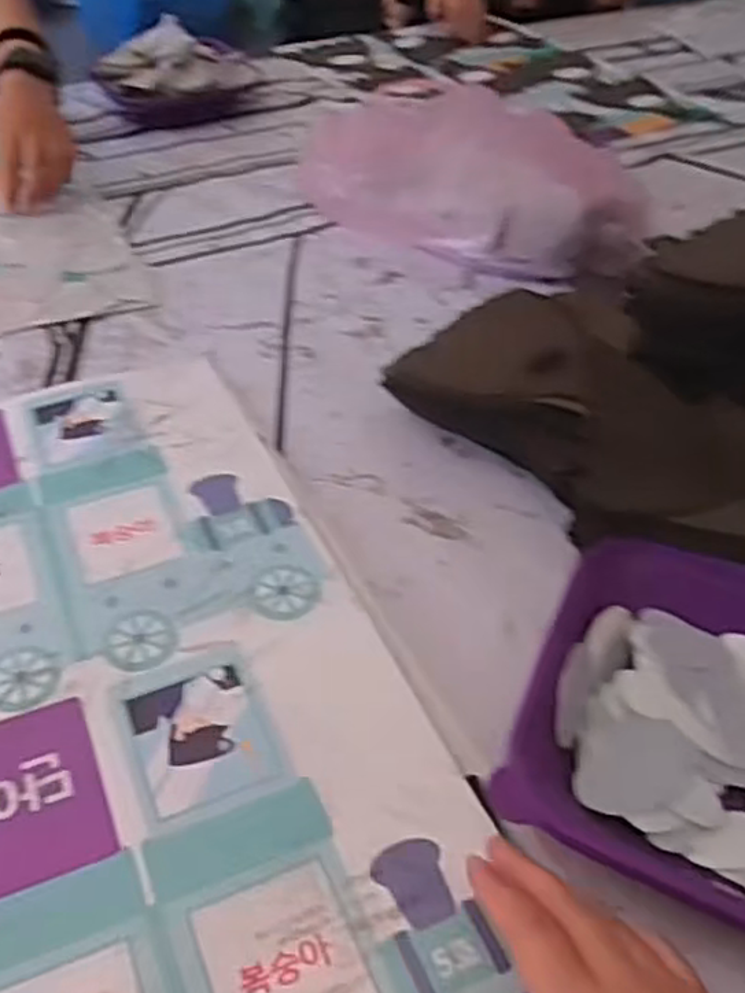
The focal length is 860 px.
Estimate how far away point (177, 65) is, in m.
0.978
